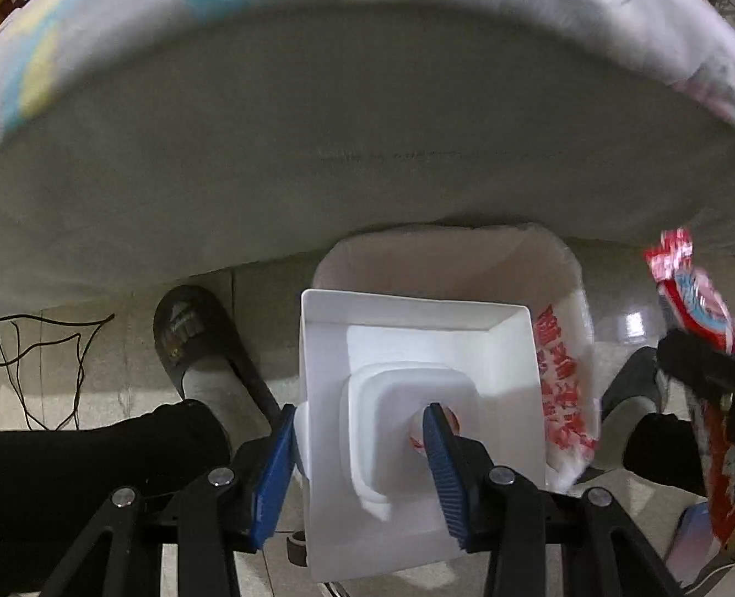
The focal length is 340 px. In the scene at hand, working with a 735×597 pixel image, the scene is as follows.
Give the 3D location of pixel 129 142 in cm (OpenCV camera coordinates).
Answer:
(-8.5, -5.9, 9.0)

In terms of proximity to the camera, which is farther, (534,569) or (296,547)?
(296,547)

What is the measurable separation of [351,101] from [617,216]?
0.253m

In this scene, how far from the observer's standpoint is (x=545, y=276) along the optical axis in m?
0.278

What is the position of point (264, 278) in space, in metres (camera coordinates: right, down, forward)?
(-0.149, -0.030, 0.473)

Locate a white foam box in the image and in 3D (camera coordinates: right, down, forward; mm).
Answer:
(410, 353), at (18, 23, 137)

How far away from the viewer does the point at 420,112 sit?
112 millimetres

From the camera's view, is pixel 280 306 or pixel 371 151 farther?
pixel 280 306

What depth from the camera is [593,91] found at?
0.089 m

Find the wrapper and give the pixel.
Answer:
[696, 298]

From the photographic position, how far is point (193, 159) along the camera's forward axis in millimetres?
115

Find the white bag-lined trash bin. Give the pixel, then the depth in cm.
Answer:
(558,276), 26.3 cm

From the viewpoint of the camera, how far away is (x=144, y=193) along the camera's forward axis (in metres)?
0.126

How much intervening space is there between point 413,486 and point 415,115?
0.142 metres

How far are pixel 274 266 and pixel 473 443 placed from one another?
1.414 feet

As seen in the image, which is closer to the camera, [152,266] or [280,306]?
[152,266]

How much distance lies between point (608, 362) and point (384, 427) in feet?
1.700

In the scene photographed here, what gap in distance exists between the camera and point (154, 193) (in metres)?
0.130

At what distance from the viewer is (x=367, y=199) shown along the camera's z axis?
0.191m

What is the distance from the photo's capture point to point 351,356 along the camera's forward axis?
0.131 m
